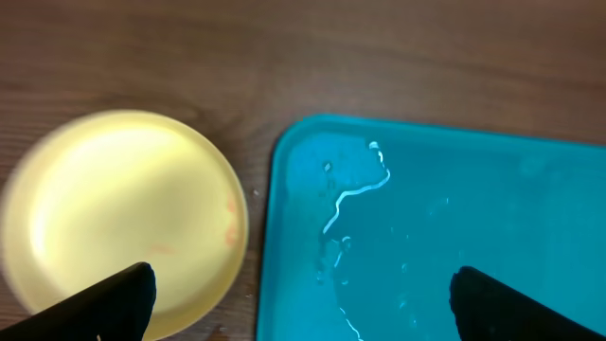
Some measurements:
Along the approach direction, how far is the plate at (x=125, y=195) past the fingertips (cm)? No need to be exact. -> ~16 cm
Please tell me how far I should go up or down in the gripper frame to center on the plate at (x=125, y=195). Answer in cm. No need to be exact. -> 6 cm down
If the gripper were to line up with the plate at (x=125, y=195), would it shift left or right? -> Left
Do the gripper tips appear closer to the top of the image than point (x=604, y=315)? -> Yes
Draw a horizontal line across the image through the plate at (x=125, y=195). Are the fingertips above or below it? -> Below
